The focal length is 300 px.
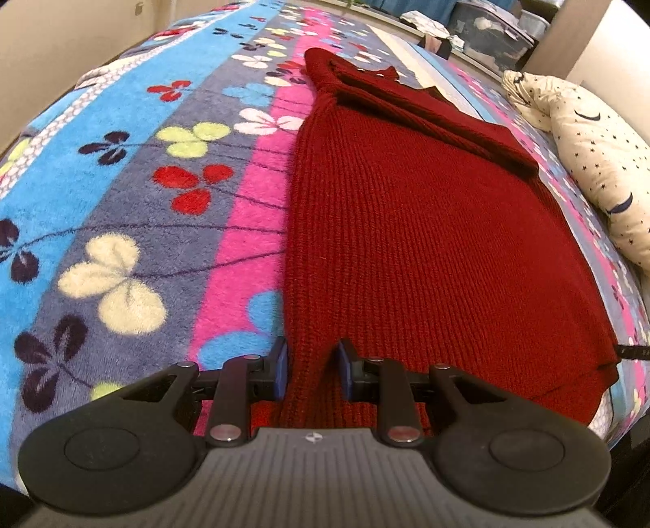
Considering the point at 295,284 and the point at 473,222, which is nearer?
the point at 295,284

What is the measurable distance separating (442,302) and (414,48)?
1.425 meters

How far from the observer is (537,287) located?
26.6 cm

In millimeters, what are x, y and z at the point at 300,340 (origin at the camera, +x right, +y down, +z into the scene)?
(-9, 34, 149)

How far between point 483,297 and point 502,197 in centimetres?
22.2

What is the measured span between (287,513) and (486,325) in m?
0.224

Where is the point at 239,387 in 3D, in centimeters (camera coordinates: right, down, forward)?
(-2.2, 3.3, 7.9)

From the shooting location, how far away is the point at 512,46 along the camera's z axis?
4.603 feet

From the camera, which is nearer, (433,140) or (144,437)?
(144,437)

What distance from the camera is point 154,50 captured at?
1.108 ft

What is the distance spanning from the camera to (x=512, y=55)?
1.474 meters

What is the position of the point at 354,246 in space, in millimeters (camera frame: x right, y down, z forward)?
(26, -18, 216)

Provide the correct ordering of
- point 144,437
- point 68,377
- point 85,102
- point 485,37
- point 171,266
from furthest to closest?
point 485,37
point 85,102
point 171,266
point 68,377
point 144,437

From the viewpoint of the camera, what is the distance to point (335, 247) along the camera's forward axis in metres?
0.210

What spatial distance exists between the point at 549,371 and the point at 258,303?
0.255 metres

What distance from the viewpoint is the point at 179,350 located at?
0.471ft

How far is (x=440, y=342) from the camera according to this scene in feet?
0.625

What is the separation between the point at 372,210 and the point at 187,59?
0.377 m

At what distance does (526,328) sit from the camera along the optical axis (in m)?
0.225

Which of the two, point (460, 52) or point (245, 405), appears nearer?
point (245, 405)

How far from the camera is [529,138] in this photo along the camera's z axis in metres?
0.854

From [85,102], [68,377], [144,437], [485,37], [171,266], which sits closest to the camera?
[144,437]

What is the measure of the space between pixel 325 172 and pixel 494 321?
0.195 metres
